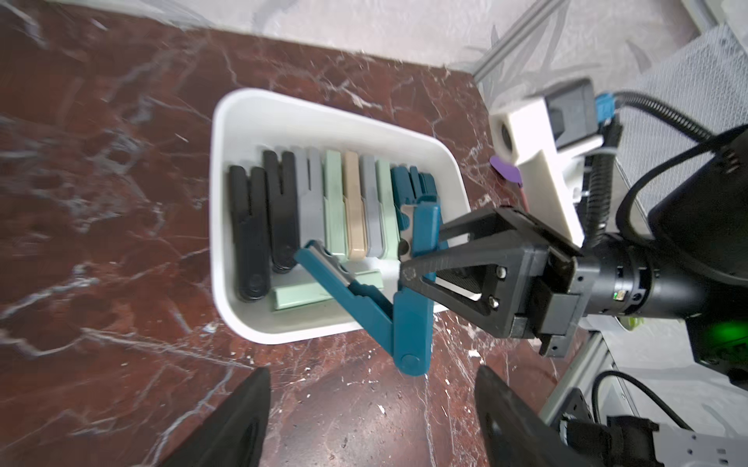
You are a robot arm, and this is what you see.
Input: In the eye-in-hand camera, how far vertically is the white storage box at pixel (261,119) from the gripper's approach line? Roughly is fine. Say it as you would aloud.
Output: two inches up
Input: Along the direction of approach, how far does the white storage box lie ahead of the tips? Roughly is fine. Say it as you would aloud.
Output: eleven inches
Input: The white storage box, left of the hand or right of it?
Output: left
